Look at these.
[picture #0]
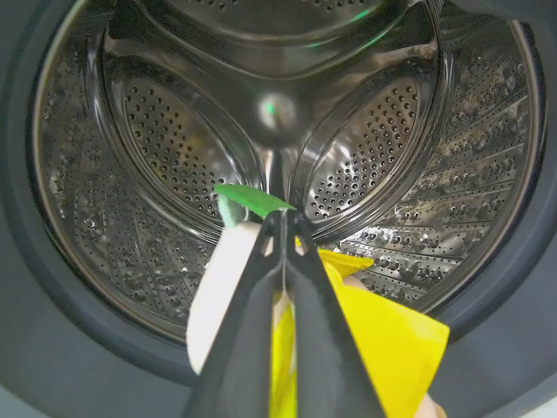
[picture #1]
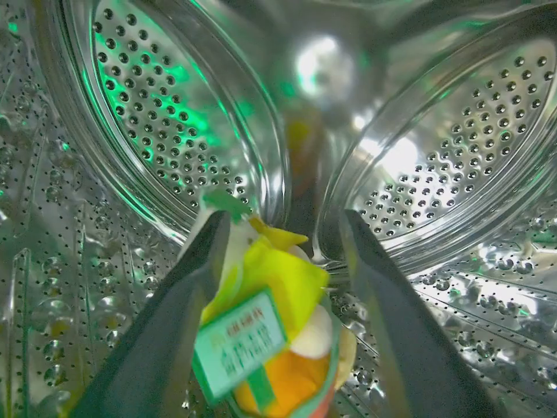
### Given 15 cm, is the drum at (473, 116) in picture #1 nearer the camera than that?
no

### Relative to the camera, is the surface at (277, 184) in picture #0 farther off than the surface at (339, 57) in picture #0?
yes

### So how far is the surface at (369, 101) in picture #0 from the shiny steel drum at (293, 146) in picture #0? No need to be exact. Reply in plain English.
The actual distance between the surface at (369, 101) in picture #0 and the shiny steel drum at (293, 146) in picture #0 is close to 14 cm.

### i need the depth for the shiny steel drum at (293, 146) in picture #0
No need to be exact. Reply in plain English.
The picture puts the shiny steel drum at (293, 146) in picture #0 at a depth of 47 cm.

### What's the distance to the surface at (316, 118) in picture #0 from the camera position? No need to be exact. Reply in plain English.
The picture puts the surface at (316, 118) in picture #0 at a depth of 45 cm.

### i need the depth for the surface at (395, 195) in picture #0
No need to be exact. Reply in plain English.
Measured from the camera, the surface at (395, 195) in picture #0 is 49 cm away.

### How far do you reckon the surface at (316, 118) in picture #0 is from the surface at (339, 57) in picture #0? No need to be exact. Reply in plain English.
As the crow flies, the surface at (316, 118) in picture #0 to the surface at (339, 57) in picture #0 is 9 cm.

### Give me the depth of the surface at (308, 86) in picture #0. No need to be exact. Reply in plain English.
By my estimate, the surface at (308, 86) in picture #0 is 42 cm from the camera.

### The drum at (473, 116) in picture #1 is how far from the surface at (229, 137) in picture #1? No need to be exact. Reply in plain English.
Measured point to point, the surface at (229, 137) in picture #1 and the drum at (473, 116) in picture #1 are 26 cm apart.

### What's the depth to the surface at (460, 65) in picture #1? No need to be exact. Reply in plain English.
The distance from the camera to the surface at (460, 65) in picture #1 is 26 cm.

